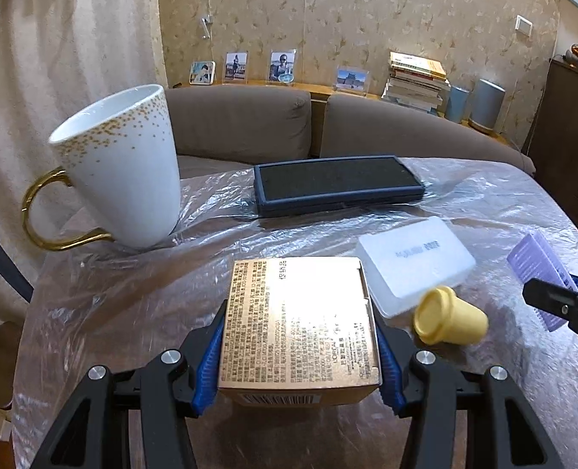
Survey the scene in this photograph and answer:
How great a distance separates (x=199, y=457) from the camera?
93 millimetres

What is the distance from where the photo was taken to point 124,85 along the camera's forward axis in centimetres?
96.3

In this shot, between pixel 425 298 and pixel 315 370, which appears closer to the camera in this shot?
pixel 315 370

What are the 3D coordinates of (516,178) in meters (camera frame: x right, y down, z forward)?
(0.354, -0.092, 0.289)

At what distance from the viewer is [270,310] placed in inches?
3.69

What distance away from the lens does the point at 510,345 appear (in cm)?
12.7

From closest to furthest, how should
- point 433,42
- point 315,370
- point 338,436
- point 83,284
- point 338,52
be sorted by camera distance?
point 315,370, point 338,436, point 83,284, point 433,42, point 338,52

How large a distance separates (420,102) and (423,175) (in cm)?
88.3

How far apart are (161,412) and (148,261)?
0.153 meters

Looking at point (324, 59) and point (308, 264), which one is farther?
point (324, 59)

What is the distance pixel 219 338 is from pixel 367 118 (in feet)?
3.211

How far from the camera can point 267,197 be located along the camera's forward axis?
0.208 m

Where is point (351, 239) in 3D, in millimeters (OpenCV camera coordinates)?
(48, 4, 198)

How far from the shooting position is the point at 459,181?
0.854ft

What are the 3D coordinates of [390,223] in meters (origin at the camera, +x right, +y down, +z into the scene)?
(0.083, -0.009, 0.205)

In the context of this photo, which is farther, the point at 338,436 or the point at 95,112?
the point at 95,112

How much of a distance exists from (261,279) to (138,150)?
109 mm

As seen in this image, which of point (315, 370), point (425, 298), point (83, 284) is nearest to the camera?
point (315, 370)

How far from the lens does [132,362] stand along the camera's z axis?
0.128 meters

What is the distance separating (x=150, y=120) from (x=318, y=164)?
0.525ft

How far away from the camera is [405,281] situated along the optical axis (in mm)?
145

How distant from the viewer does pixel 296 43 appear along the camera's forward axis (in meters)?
1.003

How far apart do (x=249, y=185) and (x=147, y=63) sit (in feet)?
4.669
